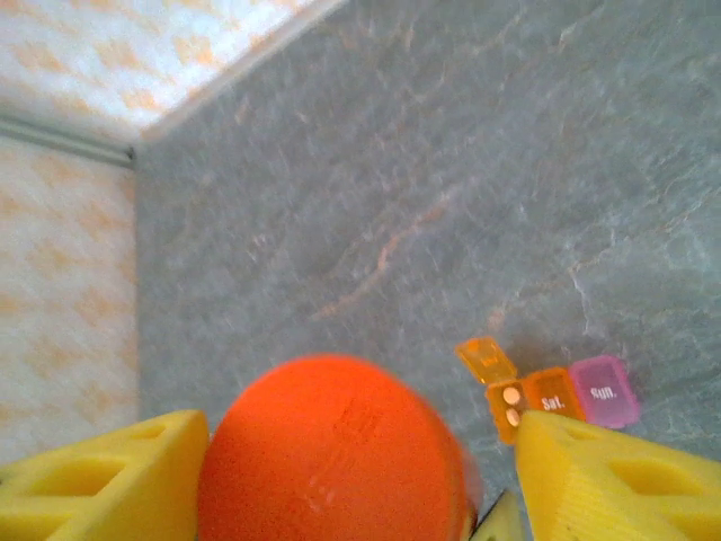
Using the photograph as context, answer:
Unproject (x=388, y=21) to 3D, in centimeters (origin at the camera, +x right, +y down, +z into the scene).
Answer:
(2.2, -23.1, 41.3)

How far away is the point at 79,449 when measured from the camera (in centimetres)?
7.2

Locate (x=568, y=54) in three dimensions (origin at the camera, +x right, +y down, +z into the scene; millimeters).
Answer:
(144, -151, 310)

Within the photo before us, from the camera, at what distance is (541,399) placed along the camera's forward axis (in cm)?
28.0

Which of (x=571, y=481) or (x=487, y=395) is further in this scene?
(x=487, y=395)

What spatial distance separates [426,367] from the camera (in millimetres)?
356

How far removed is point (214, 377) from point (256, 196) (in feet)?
0.722

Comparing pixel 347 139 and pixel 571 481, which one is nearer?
pixel 571 481

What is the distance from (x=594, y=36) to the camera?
30.0cm

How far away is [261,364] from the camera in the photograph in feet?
1.561

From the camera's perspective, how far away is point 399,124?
39.3 cm

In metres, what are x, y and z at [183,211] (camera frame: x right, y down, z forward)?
(-0.249, -0.076, 0.600)

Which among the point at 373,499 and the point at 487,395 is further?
the point at 487,395

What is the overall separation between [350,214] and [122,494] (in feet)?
1.205

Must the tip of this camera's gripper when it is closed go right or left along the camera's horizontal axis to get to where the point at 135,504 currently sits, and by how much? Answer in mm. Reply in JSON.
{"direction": "left", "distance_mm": 34}

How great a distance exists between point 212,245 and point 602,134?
0.440m

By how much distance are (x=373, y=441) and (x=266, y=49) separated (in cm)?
55.0

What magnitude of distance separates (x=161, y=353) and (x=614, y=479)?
0.631 m

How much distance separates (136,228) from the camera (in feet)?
2.229

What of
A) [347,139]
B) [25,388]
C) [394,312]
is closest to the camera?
[394,312]

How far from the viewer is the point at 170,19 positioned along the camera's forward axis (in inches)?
19.76

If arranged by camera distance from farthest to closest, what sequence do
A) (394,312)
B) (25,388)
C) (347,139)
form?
(25,388) → (347,139) → (394,312)

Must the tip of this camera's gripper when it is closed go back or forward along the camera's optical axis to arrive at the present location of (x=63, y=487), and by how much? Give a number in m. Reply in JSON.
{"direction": "back", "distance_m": 0.025}

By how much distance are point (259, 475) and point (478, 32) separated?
0.373 meters

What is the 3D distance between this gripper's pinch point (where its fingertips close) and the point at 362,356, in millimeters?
306

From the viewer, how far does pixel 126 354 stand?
70.3 cm

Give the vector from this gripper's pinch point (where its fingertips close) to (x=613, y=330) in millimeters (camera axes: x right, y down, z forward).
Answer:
(157, 5, 184)
